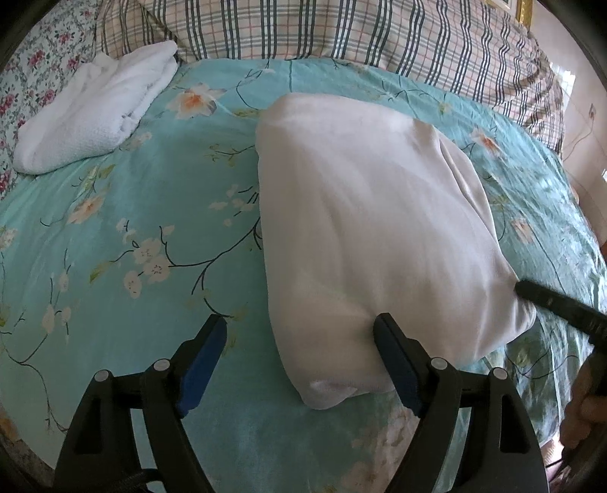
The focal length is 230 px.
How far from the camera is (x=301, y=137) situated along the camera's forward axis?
0.165 metres

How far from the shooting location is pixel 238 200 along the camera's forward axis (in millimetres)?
207

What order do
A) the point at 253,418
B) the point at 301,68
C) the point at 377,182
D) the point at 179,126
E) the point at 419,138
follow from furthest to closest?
the point at 301,68
the point at 179,126
the point at 419,138
the point at 377,182
the point at 253,418

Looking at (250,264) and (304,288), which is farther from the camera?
(250,264)

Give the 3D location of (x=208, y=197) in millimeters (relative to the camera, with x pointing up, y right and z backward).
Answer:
(54, -87, -206)

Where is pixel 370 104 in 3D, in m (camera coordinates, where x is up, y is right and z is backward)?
(0.162, 0.076, -0.210)

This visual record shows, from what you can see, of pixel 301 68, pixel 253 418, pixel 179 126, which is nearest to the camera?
pixel 253 418

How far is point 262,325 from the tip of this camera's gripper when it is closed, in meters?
0.033

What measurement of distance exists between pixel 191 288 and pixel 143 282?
0.143 feet

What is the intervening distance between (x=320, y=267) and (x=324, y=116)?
148mm

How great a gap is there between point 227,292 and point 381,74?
1.656 ft

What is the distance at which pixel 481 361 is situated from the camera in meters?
0.137

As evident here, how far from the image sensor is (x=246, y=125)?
0.276m

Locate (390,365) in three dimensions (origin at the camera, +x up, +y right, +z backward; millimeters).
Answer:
(-46, 38, -85)

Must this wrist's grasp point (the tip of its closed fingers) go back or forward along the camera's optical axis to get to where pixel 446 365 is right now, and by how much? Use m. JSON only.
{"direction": "back", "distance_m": 0.065}

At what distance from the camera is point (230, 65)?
1.149 ft

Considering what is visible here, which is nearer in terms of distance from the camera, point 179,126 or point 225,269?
point 225,269

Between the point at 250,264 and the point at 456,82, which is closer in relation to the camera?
the point at 250,264

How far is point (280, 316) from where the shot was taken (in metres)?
0.120

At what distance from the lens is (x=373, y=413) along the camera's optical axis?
0.118m

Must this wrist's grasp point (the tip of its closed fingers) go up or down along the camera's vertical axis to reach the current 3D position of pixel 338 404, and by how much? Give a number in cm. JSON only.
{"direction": "down", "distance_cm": 5.7}

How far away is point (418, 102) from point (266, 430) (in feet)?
1.790

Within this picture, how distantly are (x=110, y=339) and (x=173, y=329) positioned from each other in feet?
0.189

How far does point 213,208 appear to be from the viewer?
200 millimetres

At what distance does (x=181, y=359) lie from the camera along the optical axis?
0.076m

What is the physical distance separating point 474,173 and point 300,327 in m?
0.290

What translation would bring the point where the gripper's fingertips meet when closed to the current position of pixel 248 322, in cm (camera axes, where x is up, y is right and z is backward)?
(-1.1, -3.4, -1.9)
